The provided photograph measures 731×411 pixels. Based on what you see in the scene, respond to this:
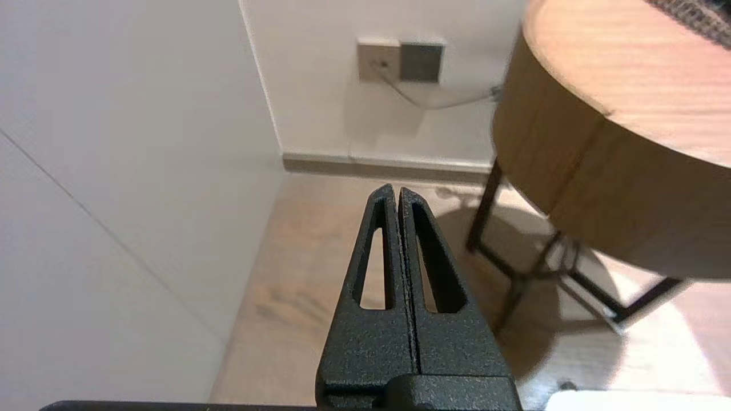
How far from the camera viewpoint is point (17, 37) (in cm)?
32.6

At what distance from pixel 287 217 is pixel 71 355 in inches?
27.00

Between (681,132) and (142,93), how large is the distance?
0.60 metres

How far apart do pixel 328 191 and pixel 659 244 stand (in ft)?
2.87

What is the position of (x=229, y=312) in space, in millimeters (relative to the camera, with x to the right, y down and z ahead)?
(-312, 235, 859)

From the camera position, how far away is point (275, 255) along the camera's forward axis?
1.01 m

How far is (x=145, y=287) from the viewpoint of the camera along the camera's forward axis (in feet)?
1.80

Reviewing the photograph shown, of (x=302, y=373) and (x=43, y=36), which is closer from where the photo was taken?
(x=43, y=36)

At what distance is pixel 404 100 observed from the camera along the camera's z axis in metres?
0.94

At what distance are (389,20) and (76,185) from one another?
0.64 meters

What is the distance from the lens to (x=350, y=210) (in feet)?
3.60

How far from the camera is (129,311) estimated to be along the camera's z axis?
0.52 metres

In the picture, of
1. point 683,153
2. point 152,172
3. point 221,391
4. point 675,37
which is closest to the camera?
point 683,153

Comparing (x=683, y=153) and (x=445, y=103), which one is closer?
(x=683, y=153)

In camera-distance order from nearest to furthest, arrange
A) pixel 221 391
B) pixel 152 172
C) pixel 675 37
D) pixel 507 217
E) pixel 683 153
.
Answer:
pixel 683 153 < pixel 675 37 < pixel 152 172 < pixel 221 391 < pixel 507 217

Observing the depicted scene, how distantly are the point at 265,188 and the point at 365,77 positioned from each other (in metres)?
0.40

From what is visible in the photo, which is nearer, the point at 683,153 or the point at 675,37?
the point at 683,153

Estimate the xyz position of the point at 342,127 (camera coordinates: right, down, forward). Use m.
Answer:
(-0.060, -0.231, 1.032)

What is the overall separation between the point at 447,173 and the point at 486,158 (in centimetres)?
11.9

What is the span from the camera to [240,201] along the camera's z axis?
859 mm

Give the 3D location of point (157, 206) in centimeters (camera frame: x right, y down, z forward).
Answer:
(-31.1, -0.6, 55.8)

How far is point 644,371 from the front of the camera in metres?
0.82

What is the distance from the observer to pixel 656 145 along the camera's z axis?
1.009 ft
